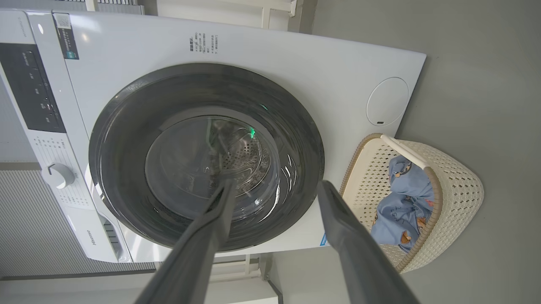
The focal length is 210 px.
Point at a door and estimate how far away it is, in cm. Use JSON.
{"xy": [123, 127], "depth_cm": 34.3}
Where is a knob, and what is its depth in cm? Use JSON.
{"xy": [56, 175], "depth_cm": 38.0}
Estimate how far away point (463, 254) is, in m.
0.352
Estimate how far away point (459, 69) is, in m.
0.366
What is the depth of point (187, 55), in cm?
34.0
